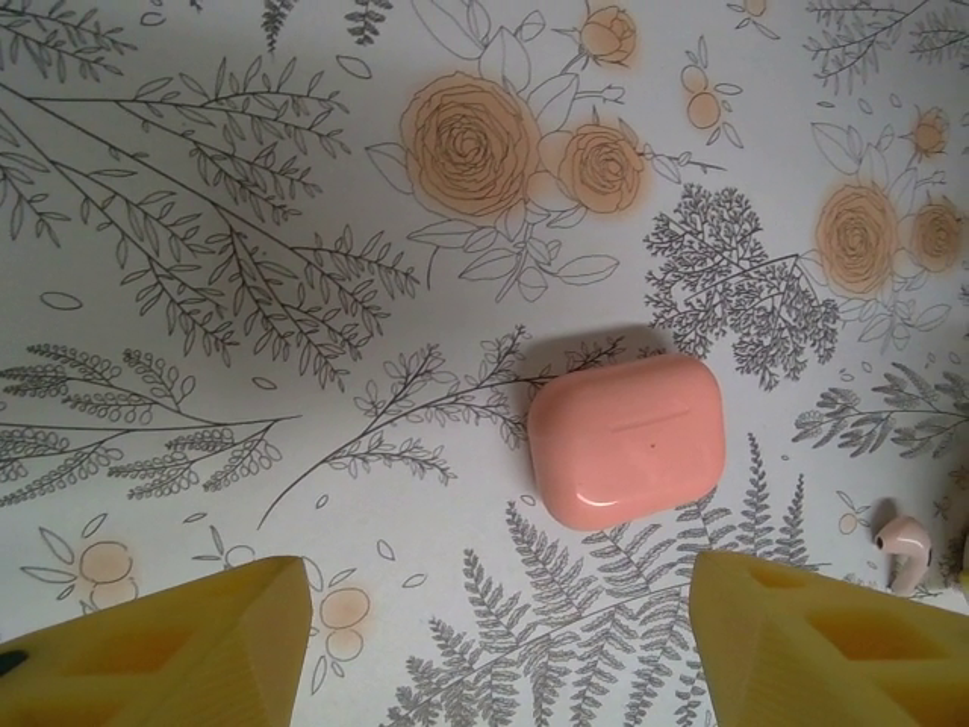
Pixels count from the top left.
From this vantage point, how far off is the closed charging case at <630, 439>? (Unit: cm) 15.9 cm
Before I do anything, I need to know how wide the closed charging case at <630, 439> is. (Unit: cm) 5.7 cm
